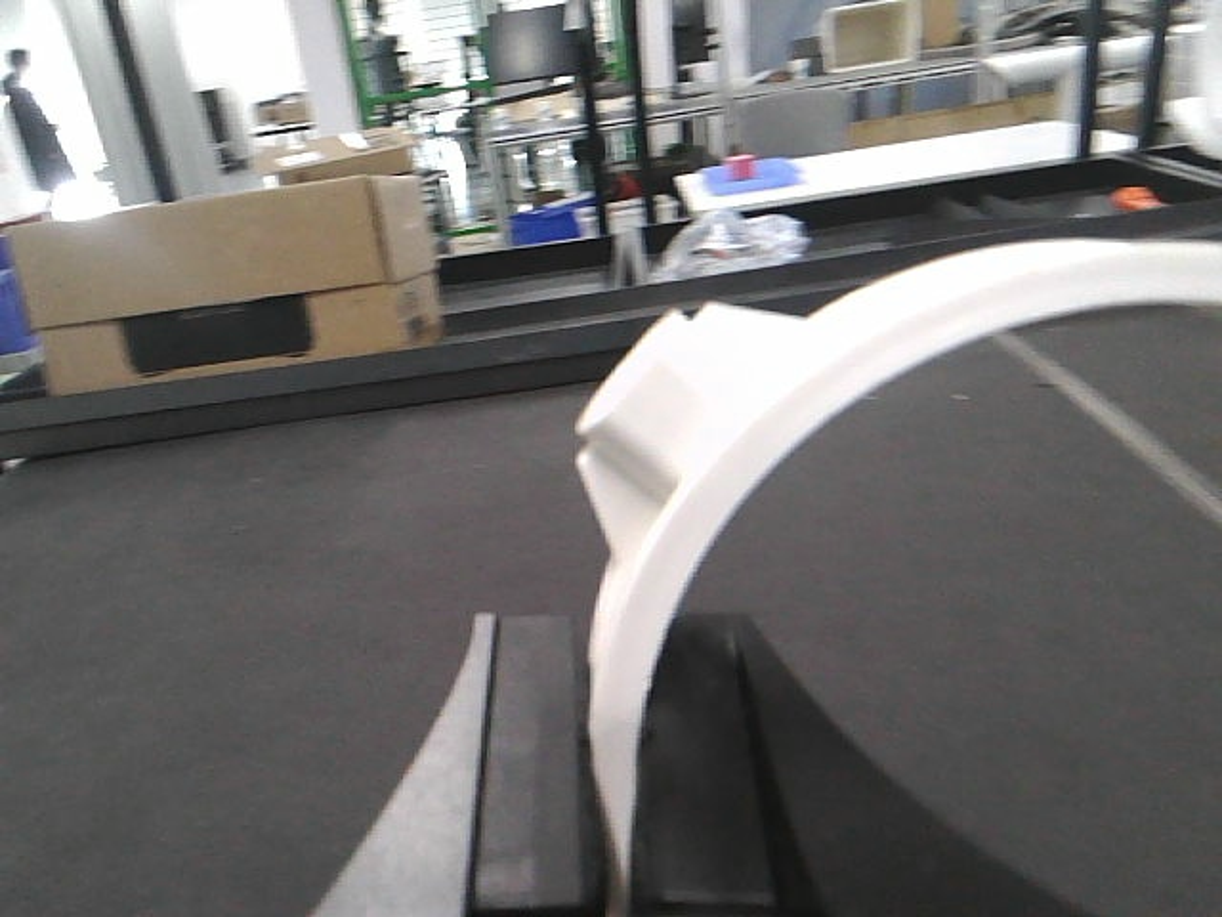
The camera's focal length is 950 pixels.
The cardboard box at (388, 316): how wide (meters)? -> Just about 0.080 m.
